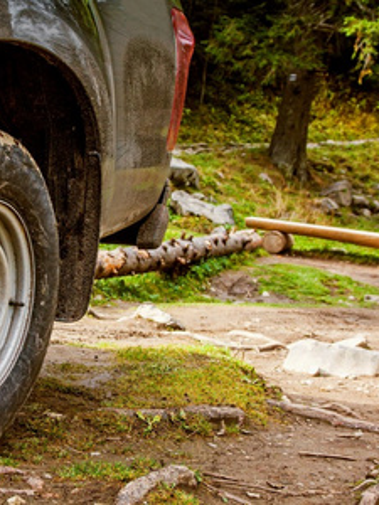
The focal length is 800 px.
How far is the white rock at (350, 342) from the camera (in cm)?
668.6
